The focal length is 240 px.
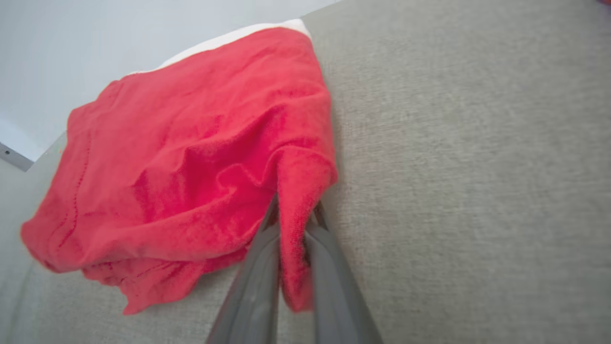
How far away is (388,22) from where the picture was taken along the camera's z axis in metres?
0.195

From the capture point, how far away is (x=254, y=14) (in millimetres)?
473

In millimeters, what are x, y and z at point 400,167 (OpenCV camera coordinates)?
(46, -11, 114)

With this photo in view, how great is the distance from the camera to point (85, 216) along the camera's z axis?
0.112 meters

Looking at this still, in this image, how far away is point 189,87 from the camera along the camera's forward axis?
0.137 m

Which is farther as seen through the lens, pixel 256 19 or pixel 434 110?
pixel 256 19

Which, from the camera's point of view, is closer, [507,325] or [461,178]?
[507,325]

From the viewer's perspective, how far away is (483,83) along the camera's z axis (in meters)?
0.122

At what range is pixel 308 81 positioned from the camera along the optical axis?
0.372ft

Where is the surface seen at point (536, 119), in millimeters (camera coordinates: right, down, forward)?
(104, -32, 101)

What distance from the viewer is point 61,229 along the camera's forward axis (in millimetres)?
112

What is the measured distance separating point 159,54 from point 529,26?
2.250 feet

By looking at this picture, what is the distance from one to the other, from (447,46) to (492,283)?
0.475 ft

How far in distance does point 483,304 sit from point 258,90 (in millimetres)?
125

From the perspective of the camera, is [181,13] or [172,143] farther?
[181,13]

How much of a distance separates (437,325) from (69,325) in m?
0.219

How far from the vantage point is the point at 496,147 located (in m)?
0.102
